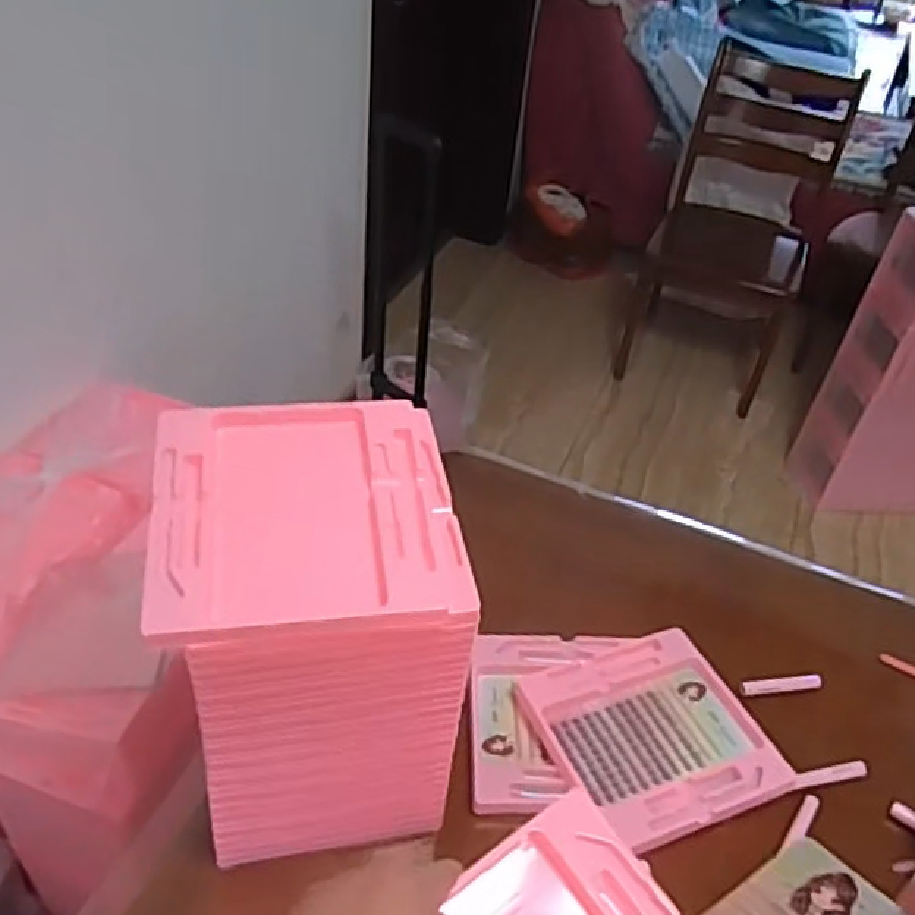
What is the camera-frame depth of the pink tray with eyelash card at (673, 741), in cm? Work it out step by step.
Edge pixels: (517, 682), (792, 790)
Physical span parallel to the image plane ≈ 27.7 cm
Span in the image = sqrt((792 - 517)^2 + (790 - 682)^2) = 295 px
Focal length ≈ 880 px
Depth = focal length * physical span / span in the image = 880 * 27.7 / 295 = 82.6 cm
